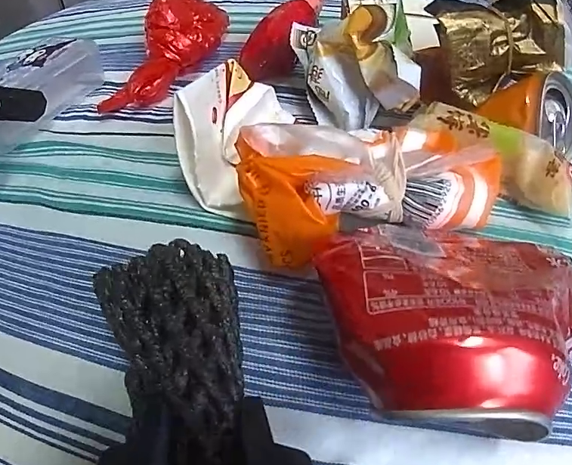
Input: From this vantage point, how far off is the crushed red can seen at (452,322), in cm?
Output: I'd say 10.0 cm.
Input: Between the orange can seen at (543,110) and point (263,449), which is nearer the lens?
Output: That would be point (263,449).
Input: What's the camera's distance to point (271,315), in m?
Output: The depth is 0.166 m.
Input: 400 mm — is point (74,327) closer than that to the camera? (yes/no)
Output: yes
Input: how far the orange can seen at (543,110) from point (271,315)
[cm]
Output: About 16.5 cm.
